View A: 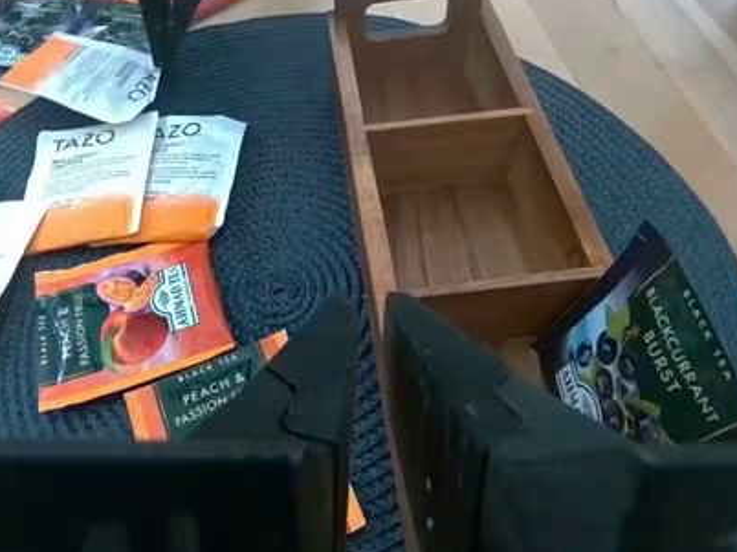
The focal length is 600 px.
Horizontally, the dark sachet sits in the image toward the right.
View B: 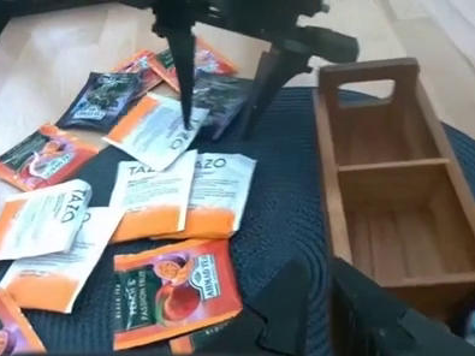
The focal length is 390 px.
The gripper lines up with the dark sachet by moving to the left.
